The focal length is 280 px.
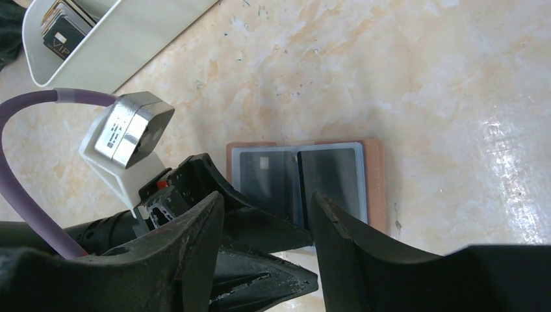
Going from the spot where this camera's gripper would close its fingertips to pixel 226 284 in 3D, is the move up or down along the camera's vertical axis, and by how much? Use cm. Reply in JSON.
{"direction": "down", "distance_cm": 6.3}

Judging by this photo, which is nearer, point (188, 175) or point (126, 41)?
point (188, 175)

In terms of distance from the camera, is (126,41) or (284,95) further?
(126,41)

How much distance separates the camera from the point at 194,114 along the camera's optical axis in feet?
1.050

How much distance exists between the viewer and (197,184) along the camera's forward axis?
234mm

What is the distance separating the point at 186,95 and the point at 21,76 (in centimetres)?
42.6

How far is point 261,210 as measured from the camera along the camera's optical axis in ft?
0.789

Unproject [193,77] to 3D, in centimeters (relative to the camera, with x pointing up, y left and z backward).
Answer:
(9.1, 9.4, -32.0)

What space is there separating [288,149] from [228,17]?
0.517 feet

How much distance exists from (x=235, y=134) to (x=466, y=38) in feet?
0.695

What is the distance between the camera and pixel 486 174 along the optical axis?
0.195m

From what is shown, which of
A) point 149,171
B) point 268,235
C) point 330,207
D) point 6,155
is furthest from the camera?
point 6,155

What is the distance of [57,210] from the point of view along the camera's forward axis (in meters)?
0.469

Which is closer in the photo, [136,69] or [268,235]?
[268,235]

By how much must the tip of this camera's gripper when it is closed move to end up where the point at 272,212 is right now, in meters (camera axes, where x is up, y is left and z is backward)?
(-0.031, -0.001, -0.113)

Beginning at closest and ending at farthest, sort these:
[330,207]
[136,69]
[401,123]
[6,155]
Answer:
1. [330,207]
2. [401,123]
3. [136,69]
4. [6,155]

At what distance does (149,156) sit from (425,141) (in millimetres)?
206

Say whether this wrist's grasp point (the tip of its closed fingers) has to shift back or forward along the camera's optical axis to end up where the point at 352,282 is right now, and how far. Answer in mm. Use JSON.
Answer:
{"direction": "back", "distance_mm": 74}

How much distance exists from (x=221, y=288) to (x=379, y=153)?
156 millimetres

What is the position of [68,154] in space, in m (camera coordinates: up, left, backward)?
(0.006, 0.334, -0.448)

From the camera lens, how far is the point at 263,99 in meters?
0.278

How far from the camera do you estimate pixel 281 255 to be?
0.271m

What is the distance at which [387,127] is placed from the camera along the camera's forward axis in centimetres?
22.5

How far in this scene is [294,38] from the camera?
0.854 ft

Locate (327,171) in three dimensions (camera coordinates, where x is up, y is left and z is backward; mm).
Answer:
(-12, -43, -237)

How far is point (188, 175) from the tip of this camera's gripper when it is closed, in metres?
0.100

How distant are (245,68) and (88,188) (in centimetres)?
32.1
